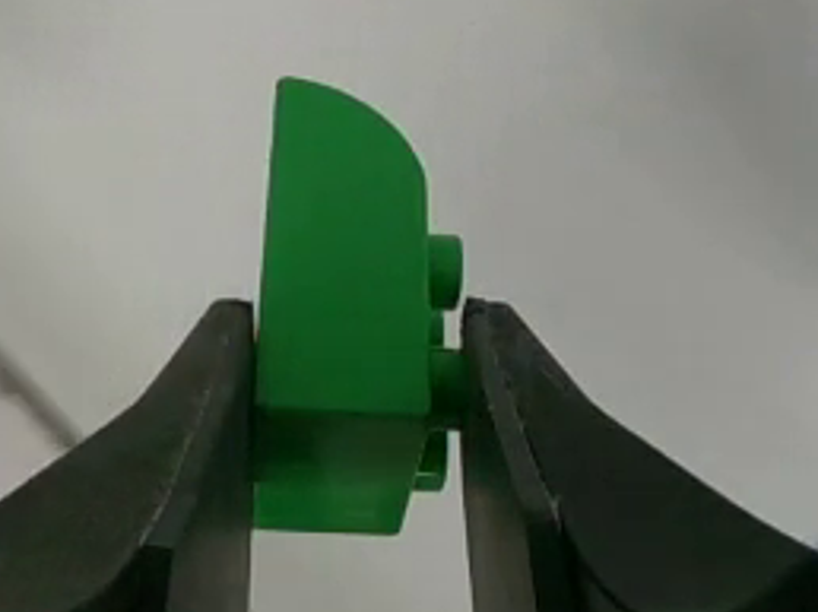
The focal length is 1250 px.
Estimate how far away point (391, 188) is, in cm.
14.9
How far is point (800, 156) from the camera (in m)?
0.340
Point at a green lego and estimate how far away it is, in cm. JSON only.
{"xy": [356, 372], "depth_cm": 13.4}
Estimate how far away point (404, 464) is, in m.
0.138
